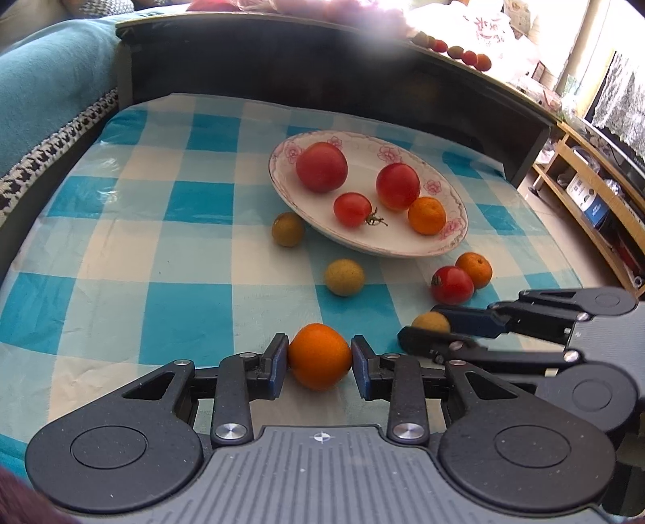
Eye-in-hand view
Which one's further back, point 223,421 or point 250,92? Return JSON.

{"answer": "point 250,92"}

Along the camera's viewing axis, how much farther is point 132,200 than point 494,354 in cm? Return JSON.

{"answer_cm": 8.7}

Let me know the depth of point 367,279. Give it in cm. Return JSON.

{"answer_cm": 22.2}

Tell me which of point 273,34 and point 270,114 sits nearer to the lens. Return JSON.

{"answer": "point 273,34"}

